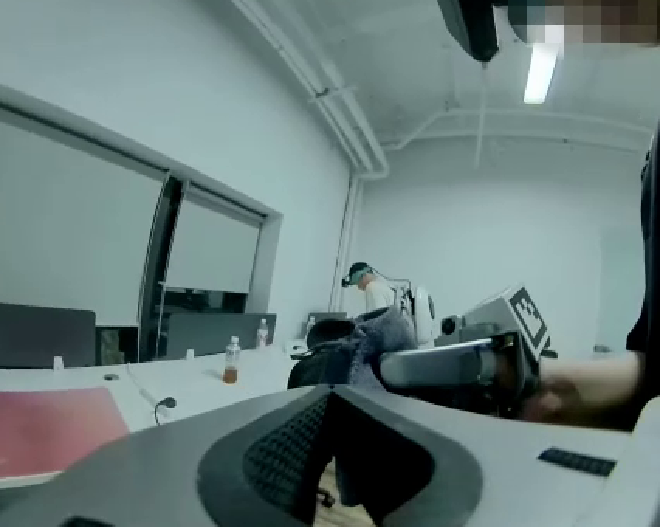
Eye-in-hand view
Q1. The spot at <516, 140> to the spot at <392, 242>, how far? Report lengths in m.
A1. Around 1.87 m.

Q2. Range to the spot at <493, 124>? Report lengths in m.
A2. Around 1.97 m.

Q3. Judge whether the spot at <392, 242> lies more than 1 m away from the camera. Answer yes or no.
A3. Yes.

Q4. Tell me the distance from the viewpoint to the spot at <168, 81>. Report lengths in m.
A4. Around 0.82 m.

Q5. Along the viewing direction, how far away is the spot at <180, 144>? Report lengths in m.
A5. Around 0.96 m.

